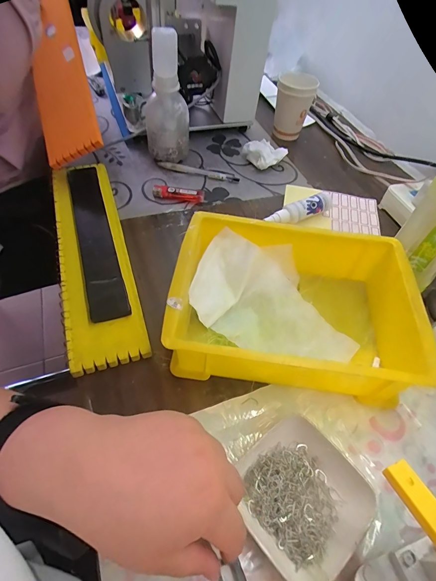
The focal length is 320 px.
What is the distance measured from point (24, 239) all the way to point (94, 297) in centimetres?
32.9

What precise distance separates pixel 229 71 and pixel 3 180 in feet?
1.514

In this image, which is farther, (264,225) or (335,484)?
(264,225)

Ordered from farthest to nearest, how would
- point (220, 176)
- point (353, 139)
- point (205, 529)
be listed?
1. point (353, 139)
2. point (220, 176)
3. point (205, 529)

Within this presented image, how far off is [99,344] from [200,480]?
0.190 m

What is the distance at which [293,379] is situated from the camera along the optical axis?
0.316 m

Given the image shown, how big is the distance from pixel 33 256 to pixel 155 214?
0.297 metres

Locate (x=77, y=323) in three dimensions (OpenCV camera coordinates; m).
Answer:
(-0.151, 0.036, 0.344)

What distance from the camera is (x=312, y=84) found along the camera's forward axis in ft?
1.840

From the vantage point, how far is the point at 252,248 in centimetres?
38.0

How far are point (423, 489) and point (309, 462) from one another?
0.107 meters

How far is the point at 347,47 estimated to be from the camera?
716 mm

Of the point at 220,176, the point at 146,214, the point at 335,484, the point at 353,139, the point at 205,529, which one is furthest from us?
the point at 353,139

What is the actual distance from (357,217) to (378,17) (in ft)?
1.550

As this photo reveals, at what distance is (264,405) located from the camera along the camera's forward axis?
12.44 inches

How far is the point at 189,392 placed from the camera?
0.325 m

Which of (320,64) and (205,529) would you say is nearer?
(205,529)

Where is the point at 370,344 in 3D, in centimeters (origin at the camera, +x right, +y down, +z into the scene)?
(17.1, 6.1, 35.9)

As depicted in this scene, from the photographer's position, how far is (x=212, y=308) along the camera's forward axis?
35.9 cm

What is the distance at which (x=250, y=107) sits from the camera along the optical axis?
0.602 meters

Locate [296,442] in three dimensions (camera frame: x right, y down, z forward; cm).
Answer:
(7.2, 13.9, 29.2)

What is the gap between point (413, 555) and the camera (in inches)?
9.01

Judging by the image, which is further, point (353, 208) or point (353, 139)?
point (353, 139)
